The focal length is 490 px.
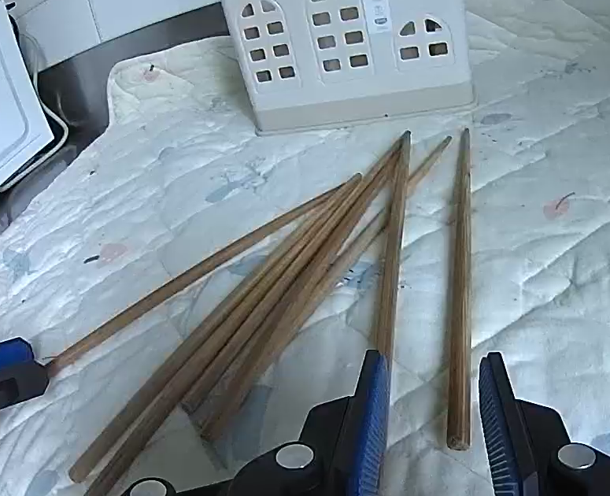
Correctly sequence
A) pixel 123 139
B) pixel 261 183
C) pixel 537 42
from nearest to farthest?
pixel 261 183 < pixel 537 42 < pixel 123 139

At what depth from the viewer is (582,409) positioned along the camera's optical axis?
140 millimetres

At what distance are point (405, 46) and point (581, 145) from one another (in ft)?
0.50

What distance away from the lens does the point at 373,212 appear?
0.27 meters

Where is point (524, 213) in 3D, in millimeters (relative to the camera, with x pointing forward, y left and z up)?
(234, -114, 18)

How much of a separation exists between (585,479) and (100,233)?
0.37 metres

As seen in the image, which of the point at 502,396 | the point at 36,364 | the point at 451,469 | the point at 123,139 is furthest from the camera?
the point at 123,139

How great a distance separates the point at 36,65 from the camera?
69.6 cm

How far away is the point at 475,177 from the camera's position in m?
0.28

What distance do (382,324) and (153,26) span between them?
0.56 meters

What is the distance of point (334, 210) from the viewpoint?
0.923ft

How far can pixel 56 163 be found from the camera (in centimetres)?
65.0

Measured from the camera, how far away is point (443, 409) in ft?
0.53

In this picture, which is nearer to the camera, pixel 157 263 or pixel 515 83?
pixel 157 263

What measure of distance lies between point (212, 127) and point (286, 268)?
0.28 m

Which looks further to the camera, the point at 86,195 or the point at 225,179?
the point at 86,195

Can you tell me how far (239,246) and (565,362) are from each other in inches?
7.50

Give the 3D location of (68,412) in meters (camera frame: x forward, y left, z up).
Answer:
(0.221, 0.128, -0.082)

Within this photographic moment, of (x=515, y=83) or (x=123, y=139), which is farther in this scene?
(x=123, y=139)

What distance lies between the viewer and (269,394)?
0.636ft

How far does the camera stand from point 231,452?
0.18 metres

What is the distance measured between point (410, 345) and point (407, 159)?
154mm

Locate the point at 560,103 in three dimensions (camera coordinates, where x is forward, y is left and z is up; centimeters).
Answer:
(32.7, -19.4, 11.5)
